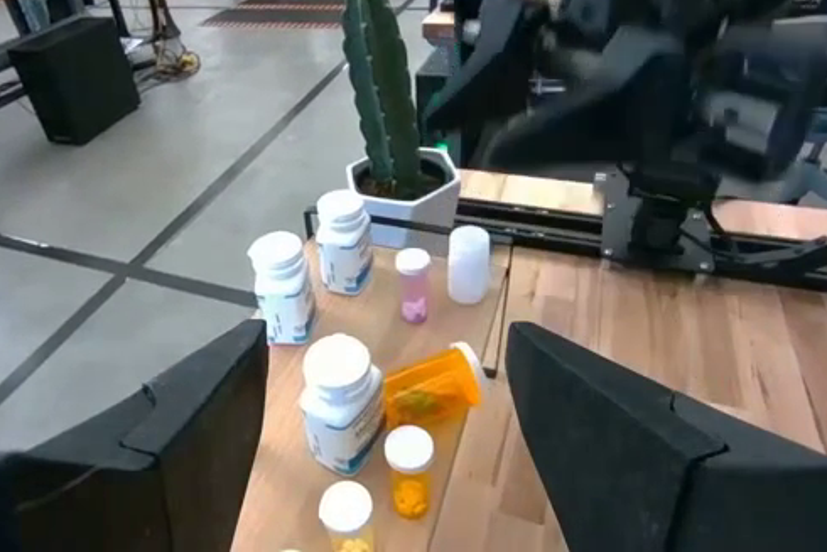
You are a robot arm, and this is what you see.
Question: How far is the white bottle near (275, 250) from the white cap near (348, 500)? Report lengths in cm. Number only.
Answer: 19.6

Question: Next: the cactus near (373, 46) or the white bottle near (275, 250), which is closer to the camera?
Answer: white bottle

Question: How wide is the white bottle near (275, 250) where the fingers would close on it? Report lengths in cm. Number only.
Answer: 4.0

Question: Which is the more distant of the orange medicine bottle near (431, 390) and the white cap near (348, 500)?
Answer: orange medicine bottle

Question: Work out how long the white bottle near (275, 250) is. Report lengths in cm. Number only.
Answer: 9.0

